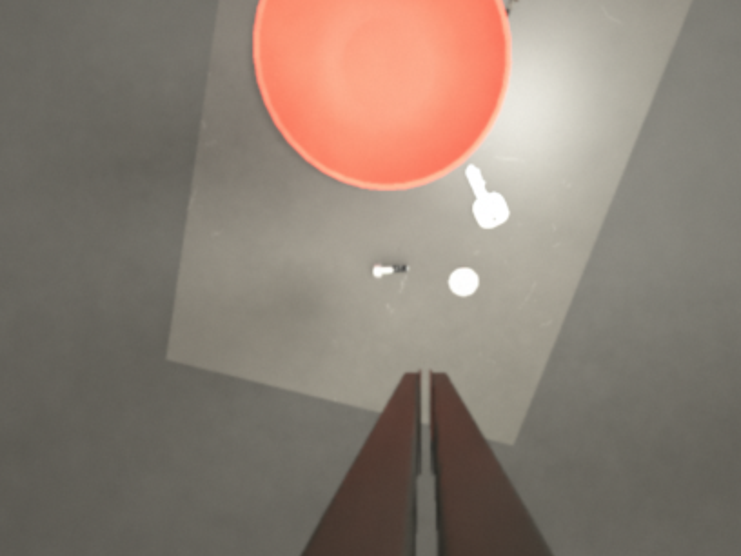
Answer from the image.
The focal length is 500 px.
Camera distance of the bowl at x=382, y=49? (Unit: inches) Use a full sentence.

Looking through the camera, the bowl at x=382, y=49 is about 13.3 inches away.

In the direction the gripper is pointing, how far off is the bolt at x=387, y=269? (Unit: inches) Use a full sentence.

Ignoring sideways offset, the bolt at x=387, y=269 is ahead of the fingertips along the gripper's pointing direction by 9.6 inches.

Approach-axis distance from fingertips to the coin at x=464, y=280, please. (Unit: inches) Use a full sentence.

Along where the gripper points, the separation between its tips and the coin at x=464, y=280 is 9.9 inches.

